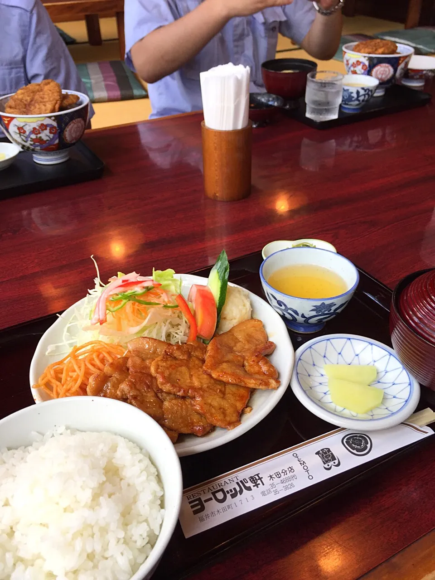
The grilled ginger pork slice near (199, 385) appears at a camera distance of 524 millimetres.
The distance of the grilled ginger pork slice near (199, 385) from pixel (156, 385) is about 38 millimetres.
From where the picture was taken, the blue and white soup bowl near (308, 306) is about 570 millimetres away.
In camera coordinates, the white oval plate near (257, 397) has a depth of 528 millimetres.
Pixel (215, 302) has a depth from the camera of 593 millimetres.
In camera coordinates, the small blue and white dish near (354, 355) has a depth of 575 millimetres.
